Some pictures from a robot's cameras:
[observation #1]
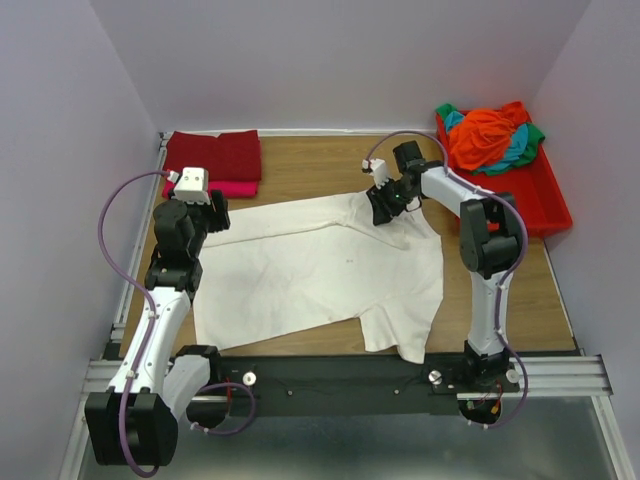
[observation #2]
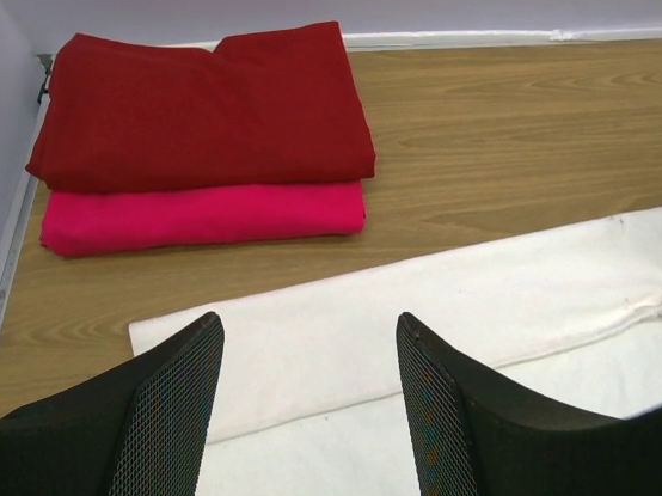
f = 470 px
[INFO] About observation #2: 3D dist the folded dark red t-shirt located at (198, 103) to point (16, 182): 214 mm.
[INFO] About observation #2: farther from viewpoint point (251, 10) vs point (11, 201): Point (251, 10).
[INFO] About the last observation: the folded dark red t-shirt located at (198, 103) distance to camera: 416 mm.
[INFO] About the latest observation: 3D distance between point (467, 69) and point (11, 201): 498 mm.
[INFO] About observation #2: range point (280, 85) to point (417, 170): 152 mm.
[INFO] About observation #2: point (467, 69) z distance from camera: 531 mm.
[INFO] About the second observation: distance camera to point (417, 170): 456 mm.
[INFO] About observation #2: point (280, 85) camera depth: 433 mm.
